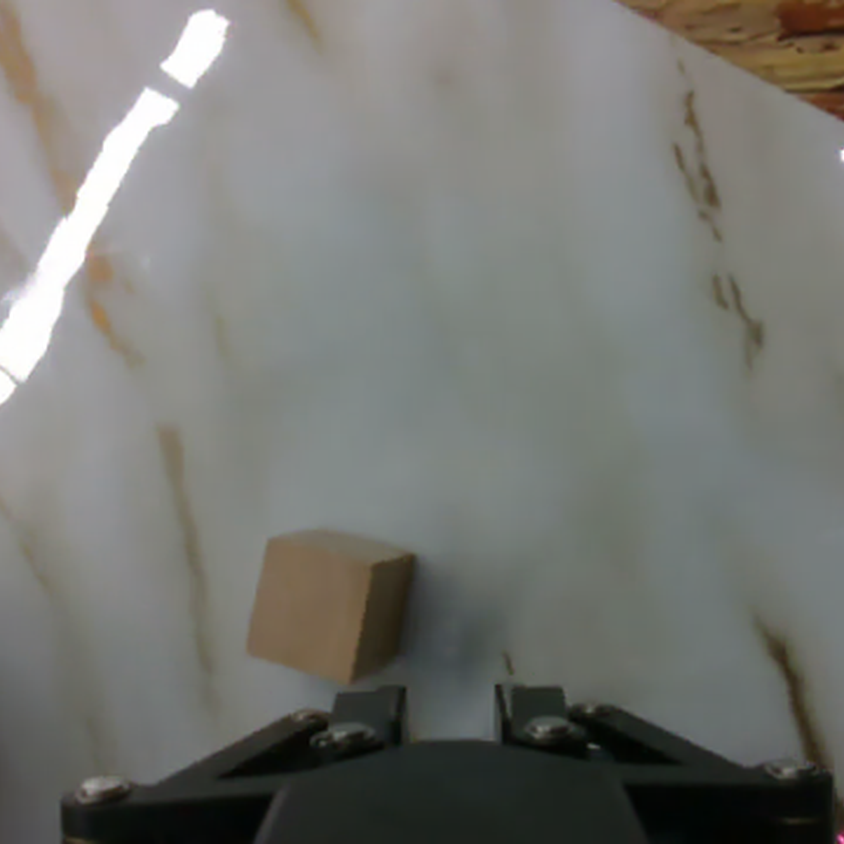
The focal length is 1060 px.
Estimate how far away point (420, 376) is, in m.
0.29
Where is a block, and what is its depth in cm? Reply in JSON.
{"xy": [336, 575], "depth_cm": 26.1}
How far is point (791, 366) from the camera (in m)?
0.26
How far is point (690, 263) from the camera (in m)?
0.27
